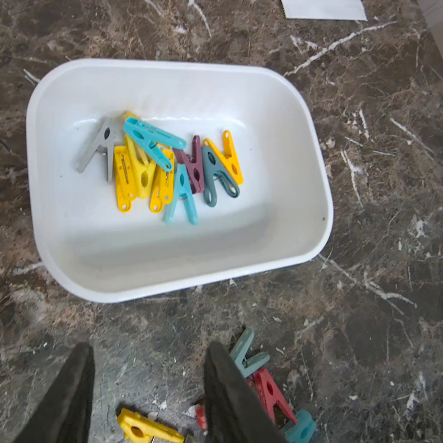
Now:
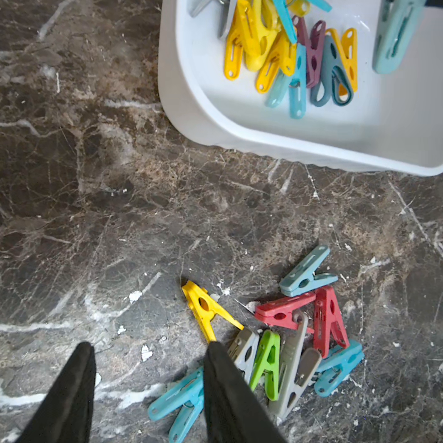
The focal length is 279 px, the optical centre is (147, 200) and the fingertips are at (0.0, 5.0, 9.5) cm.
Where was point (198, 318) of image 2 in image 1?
out of view
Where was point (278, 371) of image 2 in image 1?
out of view
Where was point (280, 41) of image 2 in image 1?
[158, 171]
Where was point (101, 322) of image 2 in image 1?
out of view
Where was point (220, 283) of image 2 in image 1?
[156, 399]
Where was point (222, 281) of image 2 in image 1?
[157, 397]
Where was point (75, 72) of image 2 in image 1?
out of view
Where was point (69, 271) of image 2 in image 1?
[4, 440]
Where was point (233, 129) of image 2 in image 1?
[104, 297]
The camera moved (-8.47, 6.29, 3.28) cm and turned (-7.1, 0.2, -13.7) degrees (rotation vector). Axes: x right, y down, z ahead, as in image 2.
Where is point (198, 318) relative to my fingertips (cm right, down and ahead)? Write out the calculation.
Match in image 1: out of view, so can't triangulate
Depth by eye ≈ 19.9 cm
Right of the camera ≈ 3.6 cm
Down from the camera ≈ 7.8 cm
From the fingertips = (right, down, depth) - fingertips = (3.6, 7.8, 19.9) - (0.0, 5.0, 9.5) = (3.6, 2.8, 10.4) cm
Between the fingers? no
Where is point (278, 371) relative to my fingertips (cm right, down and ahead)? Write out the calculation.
Match in image 1: out of view, so can't triangulate
Depth by eye ≈ 22.6 cm
Right of the camera ≈ 10.6 cm
Down from the camera ≈ 13.0 cm
From the fingertips = (right, down, depth) - fingertips = (10.6, 13.0, 22.6) - (0.0, 5.0, 9.5) = (10.6, 8.0, 13.1) cm
Between the fingers? no
